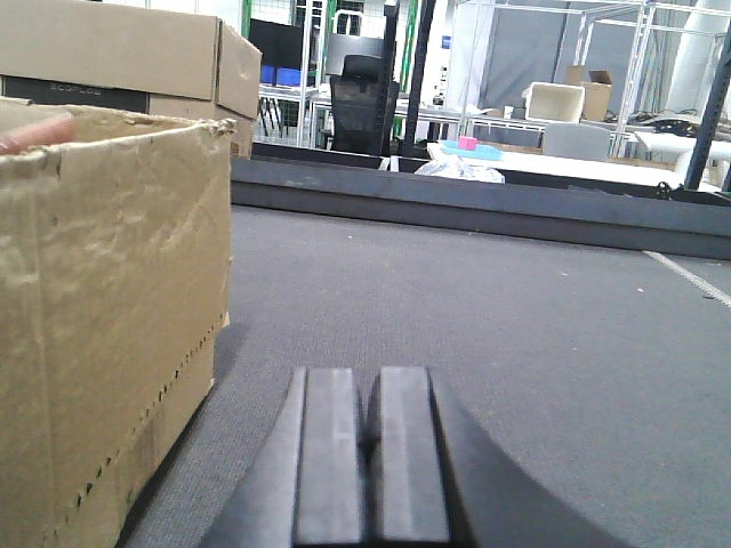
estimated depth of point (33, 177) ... 17.2 cm
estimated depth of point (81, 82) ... 101.1 cm
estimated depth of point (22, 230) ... 16.0 cm
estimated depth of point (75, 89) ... 101.6 cm
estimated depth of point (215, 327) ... 41.0 cm
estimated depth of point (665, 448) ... 40.8 cm
